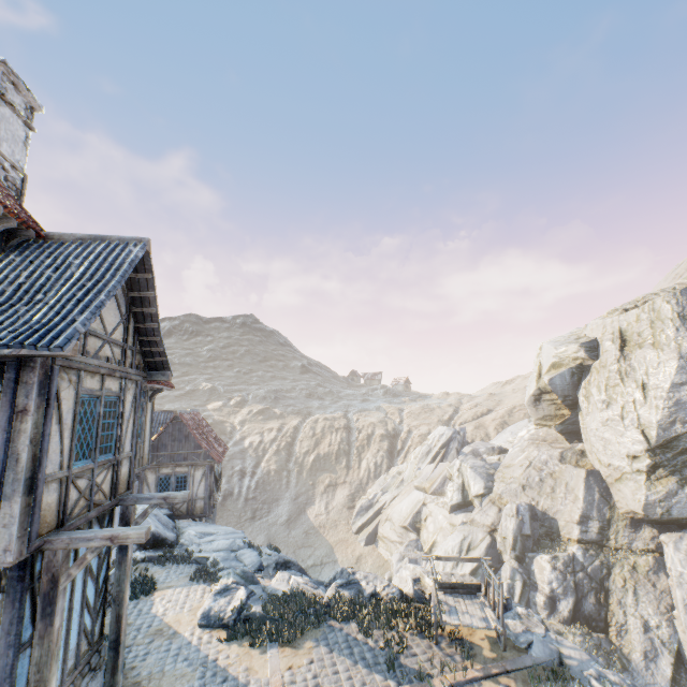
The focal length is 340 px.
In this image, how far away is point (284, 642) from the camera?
9039 mm

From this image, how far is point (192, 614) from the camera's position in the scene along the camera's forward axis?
1041 centimetres

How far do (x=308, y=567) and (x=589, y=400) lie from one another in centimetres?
2884

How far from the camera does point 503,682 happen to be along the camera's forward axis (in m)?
7.60

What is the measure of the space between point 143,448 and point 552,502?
92.5ft

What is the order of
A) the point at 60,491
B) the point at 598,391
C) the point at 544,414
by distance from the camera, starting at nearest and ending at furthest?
the point at 60,491 < the point at 598,391 < the point at 544,414

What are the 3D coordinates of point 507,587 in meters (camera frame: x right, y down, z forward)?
(10.98, 16.38, 23.05)

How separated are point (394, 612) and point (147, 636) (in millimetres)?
6934

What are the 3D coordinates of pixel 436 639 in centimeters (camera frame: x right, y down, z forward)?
(230, 734, 852)

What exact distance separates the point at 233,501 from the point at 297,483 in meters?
8.58

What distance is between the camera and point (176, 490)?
19719 millimetres

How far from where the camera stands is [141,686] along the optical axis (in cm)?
773

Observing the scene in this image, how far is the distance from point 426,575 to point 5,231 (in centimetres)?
1439

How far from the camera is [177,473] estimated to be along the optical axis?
1984 centimetres

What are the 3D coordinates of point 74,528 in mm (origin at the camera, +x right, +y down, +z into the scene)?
(-5027, 3462, 6422)

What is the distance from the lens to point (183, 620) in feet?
33.1

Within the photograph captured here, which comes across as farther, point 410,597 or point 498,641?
point 410,597

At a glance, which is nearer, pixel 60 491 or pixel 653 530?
pixel 60 491

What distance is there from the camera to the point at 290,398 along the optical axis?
261 feet

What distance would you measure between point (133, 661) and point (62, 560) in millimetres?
5356

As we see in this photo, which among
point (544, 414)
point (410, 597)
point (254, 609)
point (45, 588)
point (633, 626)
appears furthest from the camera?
point (544, 414)

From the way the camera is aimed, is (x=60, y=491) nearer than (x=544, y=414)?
Yes

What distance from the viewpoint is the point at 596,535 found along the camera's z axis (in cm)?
2273
